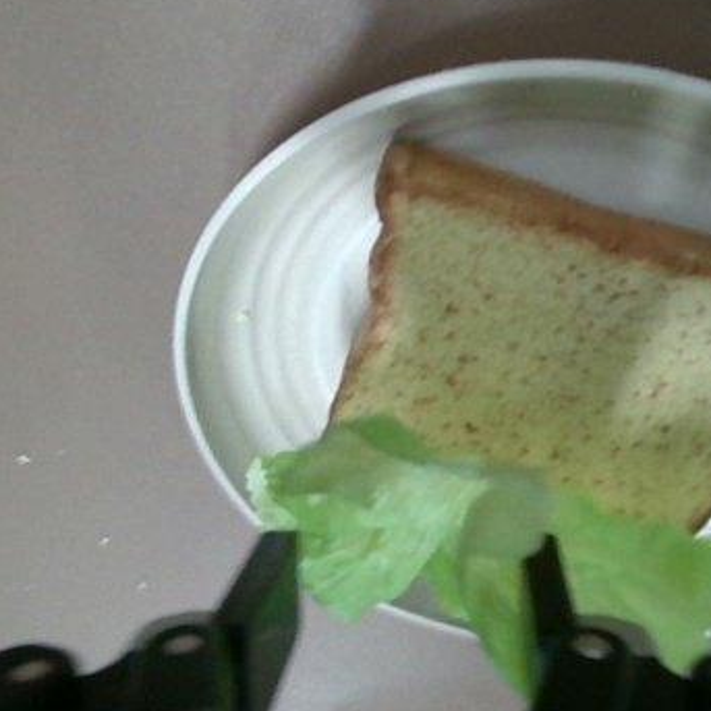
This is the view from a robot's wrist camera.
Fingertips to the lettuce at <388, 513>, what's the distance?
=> Roughly 2.4 centimetres.
